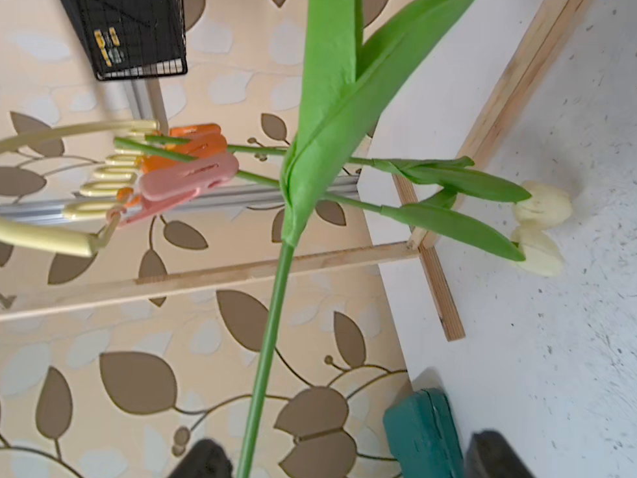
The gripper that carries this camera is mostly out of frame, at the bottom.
Please report the left/right offset of the white tulip seen at x=547, y=210 from the gripper. [cm] Return JSON. Count right as positive. -> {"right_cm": 17.0}
Tell me how much farther the gripper must advance to line up with the white tulip seen at x=547, y=210. [cm] Return JSON. -> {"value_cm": 26.5}
